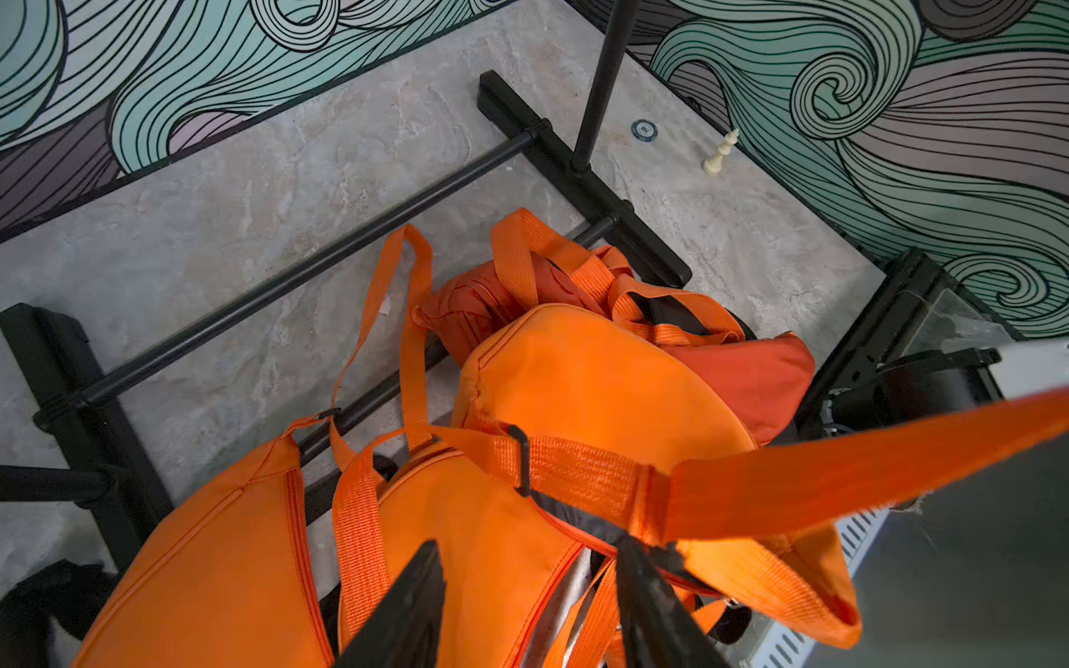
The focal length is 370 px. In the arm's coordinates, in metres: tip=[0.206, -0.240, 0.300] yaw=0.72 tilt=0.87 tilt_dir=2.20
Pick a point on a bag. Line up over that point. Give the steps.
Bag: pixel (474, 554)
Going straight down, the gripper lands at: (500, 522)
Offset right in the picture: about -0.018 m
Offset up in the picture: about -0.021 m
Picture right, in the arm's axes = (cos(yaw), sin(yaw)) = (cos(0.72), sin(0.72)) = (0.752, 0.659)
Picture up, in the arm's axes = (-sin(yaw), cos(yaw)) = (-0.659, 0.752)
Move = offset right * picture right + offset up * picture up = -0.018 * (0.752, 0.659) + (-0.021) * (-0.659, 0.752) = (0.000, -0.028) m
Goal = tip + move = (0.206, -0.240) + (0.000, -0.028) = (0.206, -0.268) m
Distance to move = sqrt(0.000^2 + (-0.028)^2) = 0.028 m
Lined up before moving (within 0.02 m)? 0.028 >= 0.02, so no
